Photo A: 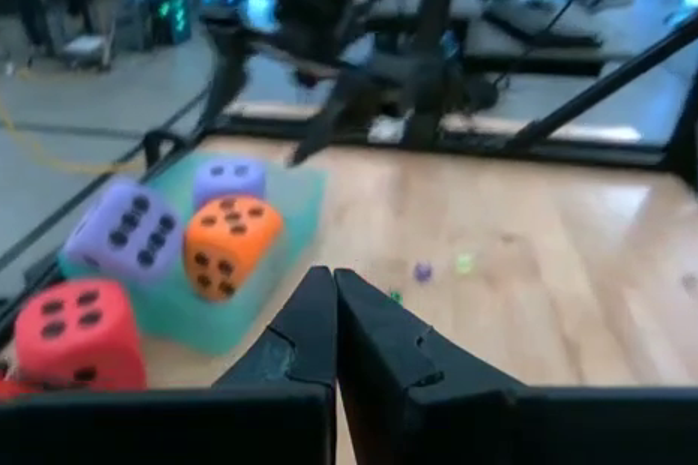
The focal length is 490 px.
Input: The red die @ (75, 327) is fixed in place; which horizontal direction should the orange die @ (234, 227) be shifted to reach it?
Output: left
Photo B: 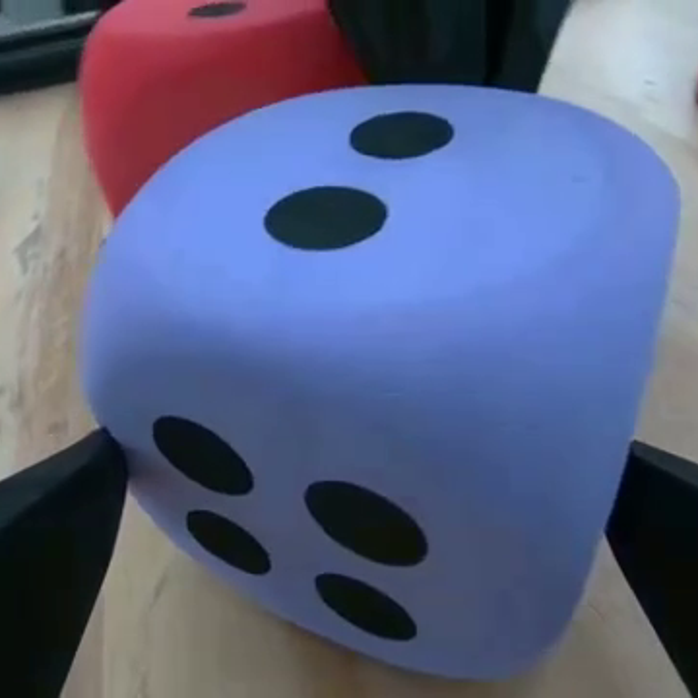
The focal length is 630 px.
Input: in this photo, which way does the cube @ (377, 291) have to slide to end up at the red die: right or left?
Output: left
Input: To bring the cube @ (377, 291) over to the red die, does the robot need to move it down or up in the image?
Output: up
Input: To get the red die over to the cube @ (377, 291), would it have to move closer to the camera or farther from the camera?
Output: closer
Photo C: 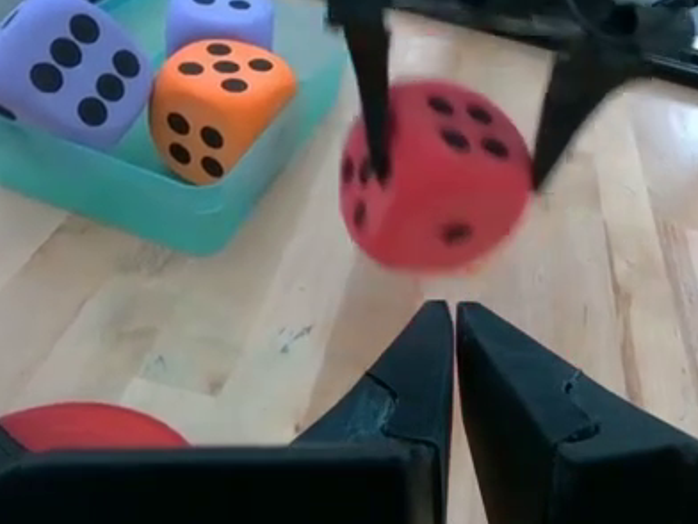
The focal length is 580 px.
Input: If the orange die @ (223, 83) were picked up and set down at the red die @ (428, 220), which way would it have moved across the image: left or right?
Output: right
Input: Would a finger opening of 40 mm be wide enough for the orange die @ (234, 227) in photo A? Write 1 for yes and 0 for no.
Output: 0
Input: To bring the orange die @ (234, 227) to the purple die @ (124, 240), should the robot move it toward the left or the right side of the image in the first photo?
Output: left
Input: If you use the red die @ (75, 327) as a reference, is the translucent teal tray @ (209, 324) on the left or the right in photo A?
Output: right
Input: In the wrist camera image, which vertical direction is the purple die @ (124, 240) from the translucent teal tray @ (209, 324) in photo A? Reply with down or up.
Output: up
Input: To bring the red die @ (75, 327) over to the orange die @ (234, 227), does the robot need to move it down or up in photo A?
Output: up
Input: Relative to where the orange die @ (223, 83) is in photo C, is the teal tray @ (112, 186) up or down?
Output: down
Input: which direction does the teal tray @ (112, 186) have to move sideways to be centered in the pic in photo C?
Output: right
